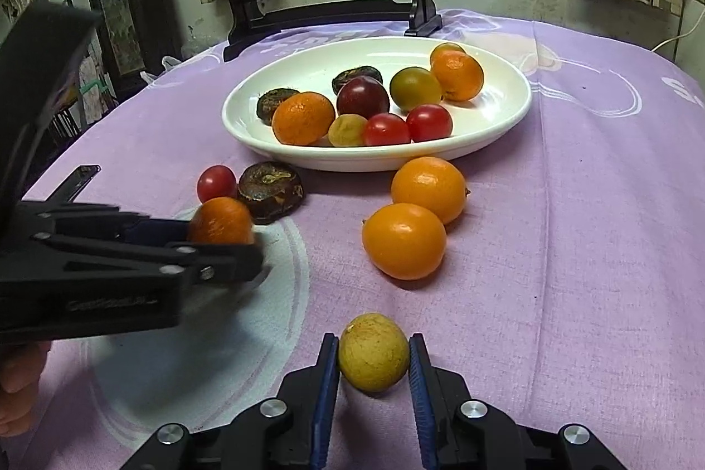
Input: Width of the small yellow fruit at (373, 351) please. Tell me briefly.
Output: The small yellow fruit at (373, 351) is approximately 1.0 inches in width.
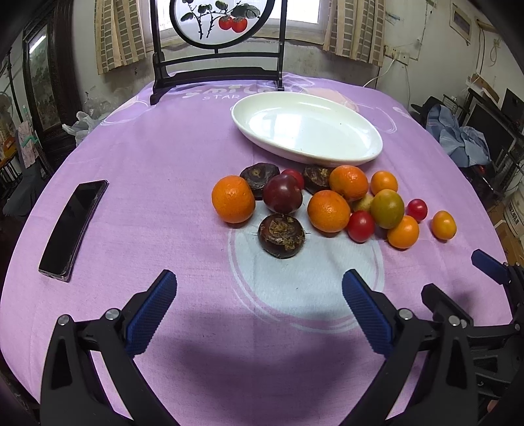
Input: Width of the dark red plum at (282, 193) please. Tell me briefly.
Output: The dark red plum at (282, 193) is approximately 1.5 inches in width.
